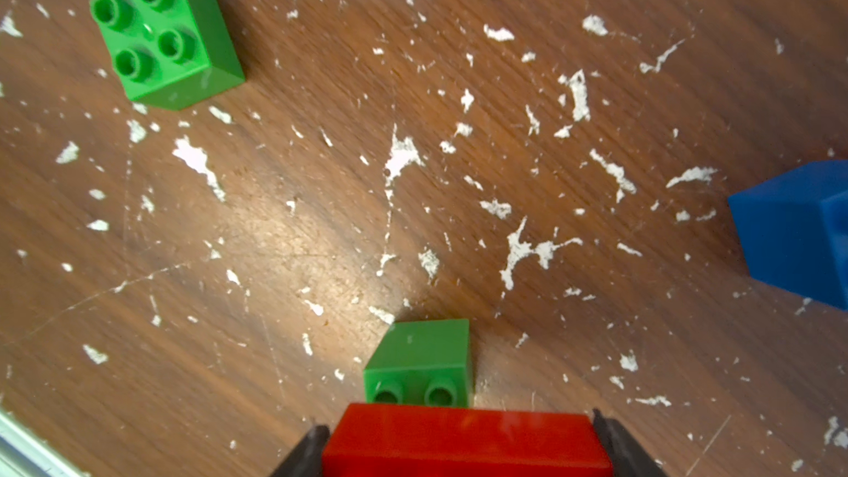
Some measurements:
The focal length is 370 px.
Horizontally, the small blue brick at (846, 228) is offset from the gripper to the right.
To aim directly at the small blue brick at (846, 228), the end effector must shift, in its own camera frame, up.
Taken left-right from the claw, the green square brick at (159, 16) is located 9.7 centimeters left.
Judging by the wrist camera, the tool tip reaches alignment with the green square brick at (159, 16) by moving up.
